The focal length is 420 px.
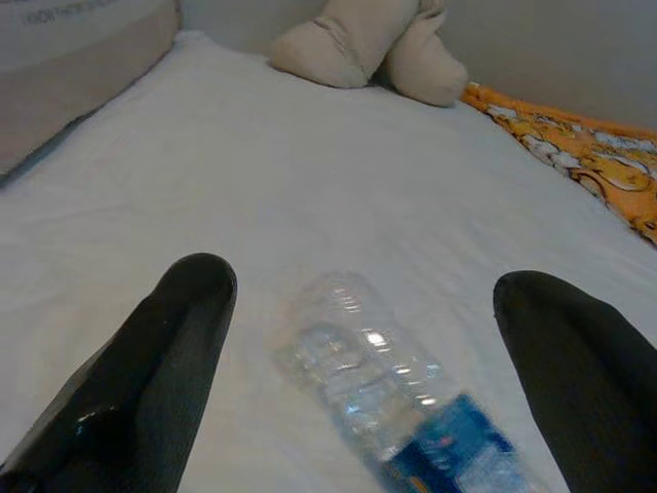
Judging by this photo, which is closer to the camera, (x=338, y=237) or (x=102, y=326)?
(x=102, y=326)

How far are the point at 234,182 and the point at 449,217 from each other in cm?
27.4

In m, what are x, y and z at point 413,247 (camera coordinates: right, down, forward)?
(0.089, -0.001, 0.463)

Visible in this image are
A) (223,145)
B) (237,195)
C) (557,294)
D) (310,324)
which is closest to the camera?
(557,294)

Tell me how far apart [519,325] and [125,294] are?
0.284 m

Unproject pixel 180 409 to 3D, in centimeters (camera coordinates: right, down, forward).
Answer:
(-2.6, 2.8, 7.2)

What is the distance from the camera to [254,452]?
233 millimetres

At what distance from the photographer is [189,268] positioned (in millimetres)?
95

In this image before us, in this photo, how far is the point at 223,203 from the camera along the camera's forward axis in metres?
0.437

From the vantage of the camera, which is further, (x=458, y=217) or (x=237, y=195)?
(x=458, y=217)

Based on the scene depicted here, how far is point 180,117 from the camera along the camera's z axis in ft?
1.956

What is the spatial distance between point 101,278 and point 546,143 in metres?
0.951

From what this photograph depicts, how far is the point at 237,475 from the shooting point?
221 millimetres

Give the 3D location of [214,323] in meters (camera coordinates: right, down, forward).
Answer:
(-0.025, 0.016, 0.088)

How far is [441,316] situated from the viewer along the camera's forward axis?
0.375 m

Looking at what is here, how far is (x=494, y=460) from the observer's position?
212 mm

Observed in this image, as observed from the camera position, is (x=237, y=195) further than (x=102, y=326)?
Yes

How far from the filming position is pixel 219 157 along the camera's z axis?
52.2 centimetres

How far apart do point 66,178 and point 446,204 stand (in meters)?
0.445

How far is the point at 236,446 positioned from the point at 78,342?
12.0 cm

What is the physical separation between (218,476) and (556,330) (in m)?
0.200

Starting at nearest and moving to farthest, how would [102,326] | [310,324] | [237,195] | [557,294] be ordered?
1. [557,294]
2. [102,326]
3. [310,324]
4. [237,195]

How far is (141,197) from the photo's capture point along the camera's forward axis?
40.9 cm
